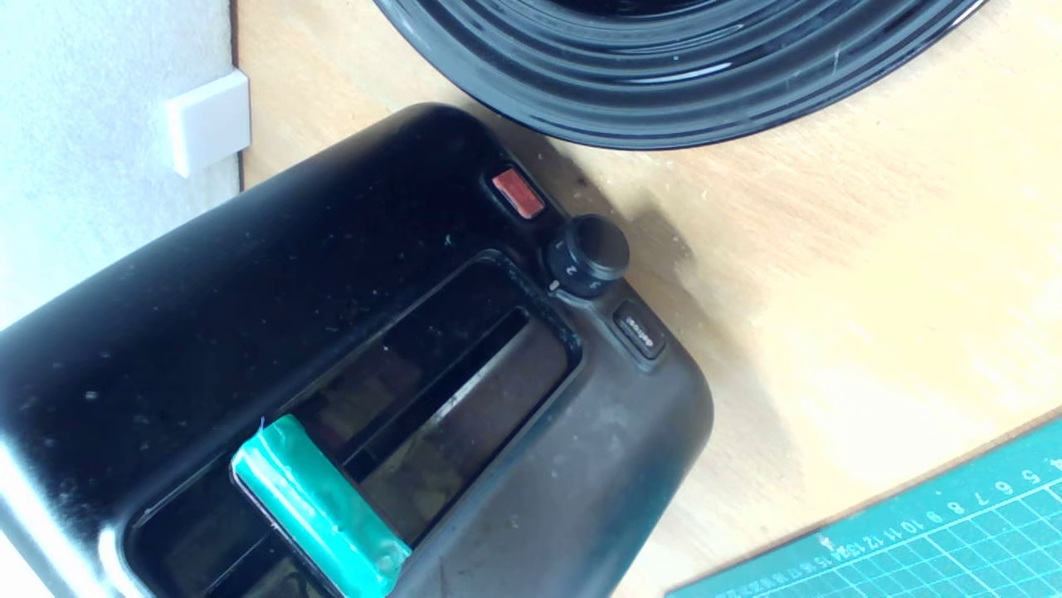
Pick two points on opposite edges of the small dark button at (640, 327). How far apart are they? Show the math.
Physical size ≈ 2.9 cm
Opposite edges: (620, 307), (662, 349)
Apparent size = √((662 − 620)² + (349 − 307)²) = 59 px
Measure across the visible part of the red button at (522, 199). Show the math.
Physical size ≈ 2.5 cm
Opposite edges: (501, 174), (536, 214)
Apparent size = √((536 − 501)² + (214 − 174)²) = 53 px
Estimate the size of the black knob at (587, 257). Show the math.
Physical size ≈ 3.8 cm
Opposite edges: (562, 287), (615, 226)
Apparent size = √((615 − 562)² + (287 − 226)²) = 81 px
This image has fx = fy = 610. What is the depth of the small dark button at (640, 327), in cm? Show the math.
Distance from the camera = focal length × physical size ÷ apparent size = 610 × 2.9 ÷ 59 = 30.0 cm
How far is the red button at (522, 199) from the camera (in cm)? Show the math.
Distance from the camera = focal length × physical size ÷ apparent size = 610 × 2.5 ÷ 53 = 28.8 cm
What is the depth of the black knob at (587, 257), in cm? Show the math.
Distance from the camera = focal length × physical size ÷ apparent size = 610 × 3.8 ÷ 81 = 28.6 cm
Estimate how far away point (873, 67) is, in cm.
19.5
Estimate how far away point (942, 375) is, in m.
0.26
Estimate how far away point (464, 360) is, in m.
0.24
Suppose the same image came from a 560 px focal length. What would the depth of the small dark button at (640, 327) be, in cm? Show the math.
Distance from the camera = focal length × physical size ÷ apparent size = 560 × 2.9 ÷ 59 = 27.5 cm
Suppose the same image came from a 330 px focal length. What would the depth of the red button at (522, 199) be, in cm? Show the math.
Distance from the camera = focal length × physical size ÷ apparent size = 330 × 2.5 ÷ 53 = 15.6 cm
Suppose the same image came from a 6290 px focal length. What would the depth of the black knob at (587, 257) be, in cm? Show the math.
Distance from the camera = focal length × physical size ÷ apparent size = 6290 × 3.8 ÷ 81 = 295.1 cm
